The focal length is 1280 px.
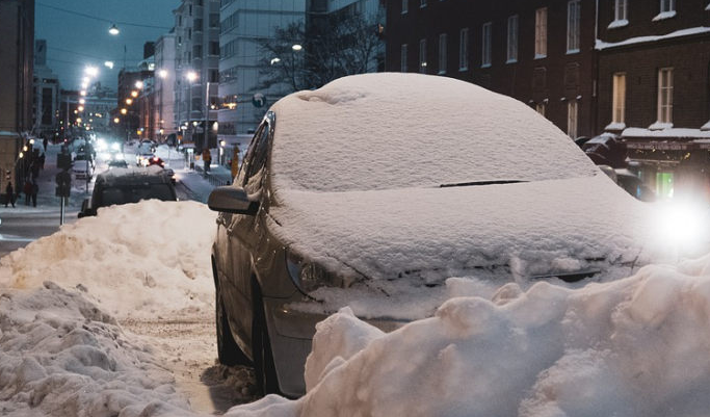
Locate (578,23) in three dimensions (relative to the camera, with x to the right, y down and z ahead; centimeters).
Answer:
(783, -648, 4502)

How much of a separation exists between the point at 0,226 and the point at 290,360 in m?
36.5

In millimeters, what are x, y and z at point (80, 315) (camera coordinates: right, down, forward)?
(-2093, 816, 9718)

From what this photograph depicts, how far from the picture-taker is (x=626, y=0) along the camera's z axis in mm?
41793

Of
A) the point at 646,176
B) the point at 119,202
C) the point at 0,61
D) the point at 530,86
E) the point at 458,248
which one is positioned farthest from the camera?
the point at 0,61

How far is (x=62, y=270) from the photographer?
13.7 m

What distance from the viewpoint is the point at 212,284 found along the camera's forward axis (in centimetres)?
1358

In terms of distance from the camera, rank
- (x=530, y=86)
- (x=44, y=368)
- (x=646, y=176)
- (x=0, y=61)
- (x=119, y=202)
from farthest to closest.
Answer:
1. (x=0, y=61)
2. (x=530, y=86)
3. (x=646, y=176)
4. (x=119, y=202)
5. (x=44, y=368)

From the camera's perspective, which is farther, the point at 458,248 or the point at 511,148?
the point at 511,148

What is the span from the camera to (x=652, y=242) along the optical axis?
20.7 ft

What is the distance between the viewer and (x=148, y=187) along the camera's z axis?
2316 cm

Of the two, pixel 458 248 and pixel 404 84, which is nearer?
pixel 458 248

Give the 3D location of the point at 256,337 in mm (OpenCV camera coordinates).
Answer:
(-524, 684, 6778)

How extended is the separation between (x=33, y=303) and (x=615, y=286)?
22.5 ft

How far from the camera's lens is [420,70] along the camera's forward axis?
61191 mm

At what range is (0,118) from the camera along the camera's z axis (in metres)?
75.6

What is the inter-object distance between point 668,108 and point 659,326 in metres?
37.1

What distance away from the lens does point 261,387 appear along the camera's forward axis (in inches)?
265

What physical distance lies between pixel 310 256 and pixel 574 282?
124cm

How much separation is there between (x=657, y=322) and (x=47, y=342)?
5.30m

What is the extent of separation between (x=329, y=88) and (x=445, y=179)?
1.38 m

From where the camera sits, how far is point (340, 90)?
307 inches

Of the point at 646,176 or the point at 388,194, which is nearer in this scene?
the point at 388,194
